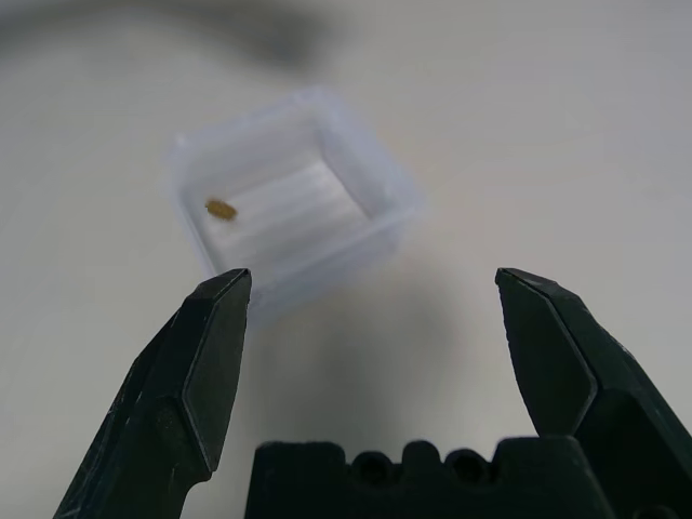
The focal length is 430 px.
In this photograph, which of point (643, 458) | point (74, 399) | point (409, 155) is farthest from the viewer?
point (409, 155)

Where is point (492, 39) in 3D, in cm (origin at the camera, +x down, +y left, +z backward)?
(-18.3, -12.6, -34.8)

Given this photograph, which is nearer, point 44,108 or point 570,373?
point 570,373

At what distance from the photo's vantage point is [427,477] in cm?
5.8

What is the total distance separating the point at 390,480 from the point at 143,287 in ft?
0.661

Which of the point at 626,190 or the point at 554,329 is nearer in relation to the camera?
the point at 554,329

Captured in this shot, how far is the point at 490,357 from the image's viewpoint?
0.655 feet

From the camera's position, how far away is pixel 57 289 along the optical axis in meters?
0.229

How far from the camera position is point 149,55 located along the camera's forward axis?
14.07 inches

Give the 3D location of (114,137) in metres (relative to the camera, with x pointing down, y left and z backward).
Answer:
(-0.087, 0.159, -0.299)

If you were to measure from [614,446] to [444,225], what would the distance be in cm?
17.2

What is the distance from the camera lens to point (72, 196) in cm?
26.8

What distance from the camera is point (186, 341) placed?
0.086 meters

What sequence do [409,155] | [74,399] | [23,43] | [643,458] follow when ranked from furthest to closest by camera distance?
[23,43] → [409,155] → [74,399] → [643,458]

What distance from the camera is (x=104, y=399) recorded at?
0.640 feet

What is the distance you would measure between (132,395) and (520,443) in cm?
6.5

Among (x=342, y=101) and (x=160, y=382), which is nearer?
(x=160, y=382)

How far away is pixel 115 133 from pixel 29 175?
0.061 metres

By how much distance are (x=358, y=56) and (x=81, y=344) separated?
0.932ft

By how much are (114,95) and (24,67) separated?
0.325ft

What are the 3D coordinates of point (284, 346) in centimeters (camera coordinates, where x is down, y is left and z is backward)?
(4.2, 2.6, -20.7)

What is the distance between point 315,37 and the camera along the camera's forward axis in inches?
14.27

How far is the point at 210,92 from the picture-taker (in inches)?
12.77
